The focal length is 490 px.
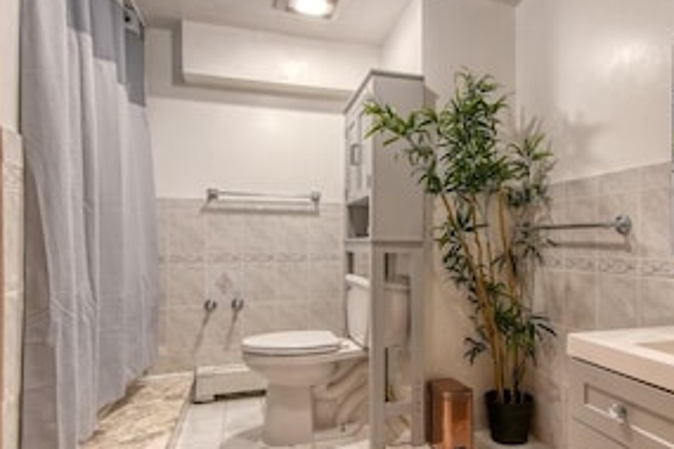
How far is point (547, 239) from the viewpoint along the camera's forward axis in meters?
2.13

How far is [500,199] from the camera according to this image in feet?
7.50

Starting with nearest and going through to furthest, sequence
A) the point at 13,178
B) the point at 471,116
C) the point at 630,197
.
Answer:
the point at 13,178 → the point at 630,197 → the point at 471,116

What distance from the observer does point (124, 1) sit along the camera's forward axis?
2.71 meters

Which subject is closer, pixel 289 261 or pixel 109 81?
pixel 109 81

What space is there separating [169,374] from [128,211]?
3.75ft

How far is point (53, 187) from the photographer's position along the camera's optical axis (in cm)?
146

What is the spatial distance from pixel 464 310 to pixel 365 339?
510mm

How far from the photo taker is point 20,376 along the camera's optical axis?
138 centimetres

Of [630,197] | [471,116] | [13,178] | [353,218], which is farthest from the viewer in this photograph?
[353,218]

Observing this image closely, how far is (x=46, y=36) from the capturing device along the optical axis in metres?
1.48

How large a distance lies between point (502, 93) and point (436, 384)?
4.83 ft

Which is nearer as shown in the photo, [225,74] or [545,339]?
[545,339]

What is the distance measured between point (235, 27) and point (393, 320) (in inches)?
77.0

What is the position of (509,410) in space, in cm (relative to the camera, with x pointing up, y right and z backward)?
(-86, 82, -211)

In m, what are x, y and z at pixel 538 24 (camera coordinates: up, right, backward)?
(0.95, 0.99, -2.26)

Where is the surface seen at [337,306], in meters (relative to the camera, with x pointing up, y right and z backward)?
(-0.55, 0.05, -3.20)

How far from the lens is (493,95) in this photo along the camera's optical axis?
2401mm

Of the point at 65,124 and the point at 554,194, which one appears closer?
the point at 65,124

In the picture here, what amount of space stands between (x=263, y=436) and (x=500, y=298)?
4.33 ft

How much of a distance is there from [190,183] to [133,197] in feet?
2.15

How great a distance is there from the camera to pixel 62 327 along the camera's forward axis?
148 centimetres

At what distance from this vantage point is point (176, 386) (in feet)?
9.09
